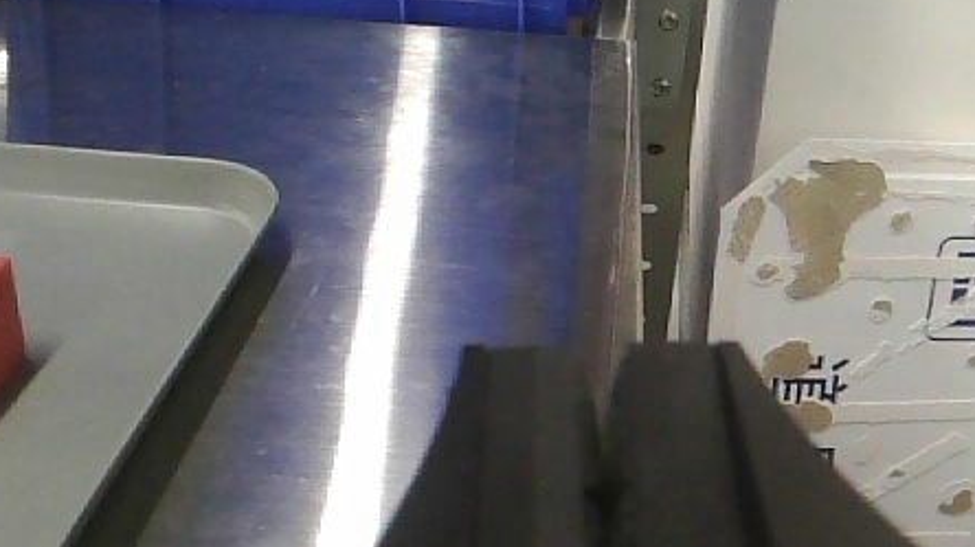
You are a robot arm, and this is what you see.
1. The tray at [95, 293] within 10 cm of the fingers' ends? Write 1 for yes and 0 for no.
0
